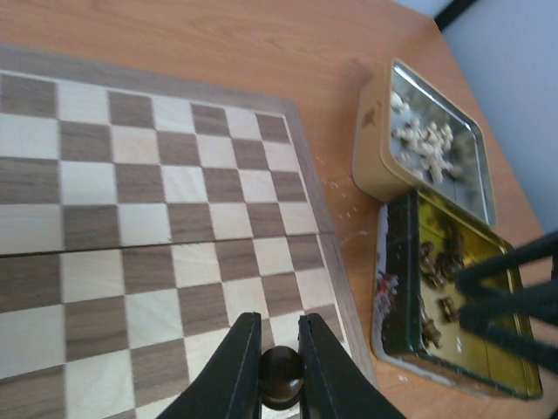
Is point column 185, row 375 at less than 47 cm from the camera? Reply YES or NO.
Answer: YES
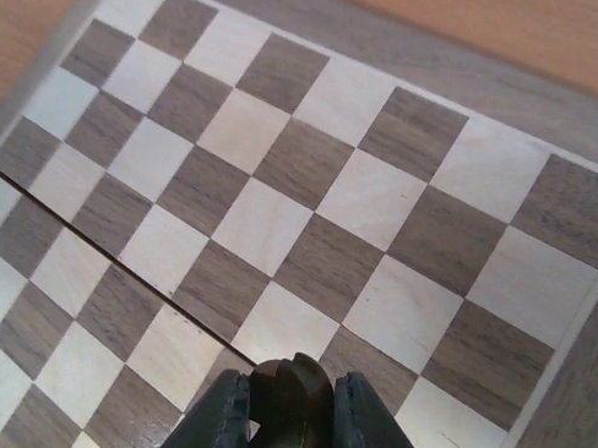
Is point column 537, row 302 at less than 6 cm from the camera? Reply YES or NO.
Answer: NO
